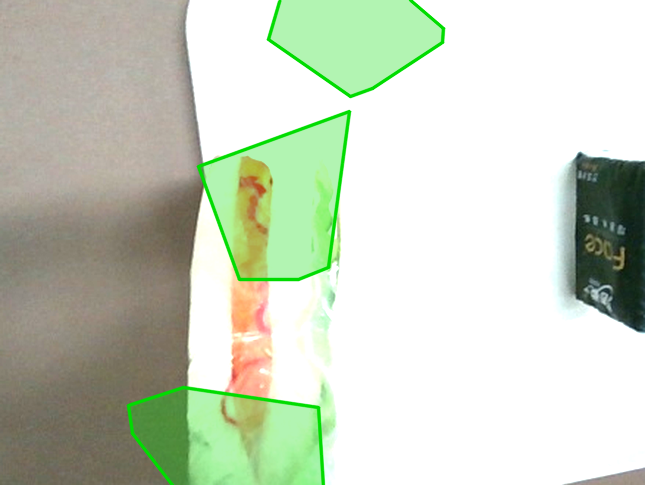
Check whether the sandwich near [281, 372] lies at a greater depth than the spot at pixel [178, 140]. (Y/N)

N

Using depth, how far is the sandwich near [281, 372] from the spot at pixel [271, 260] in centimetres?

Best guess: 2.6 cm.

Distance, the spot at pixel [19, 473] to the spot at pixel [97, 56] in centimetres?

Around 18.9 cm.

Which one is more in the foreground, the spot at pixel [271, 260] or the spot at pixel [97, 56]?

Pretty sure it's the spot at pixel [271, 260].

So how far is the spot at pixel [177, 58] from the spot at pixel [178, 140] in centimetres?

I'd say 3.3 cm.

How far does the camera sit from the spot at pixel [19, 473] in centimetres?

26.8 cm, roughly.

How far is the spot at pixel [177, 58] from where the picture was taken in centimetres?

Roughly 24.0 cm from the viewpoint.

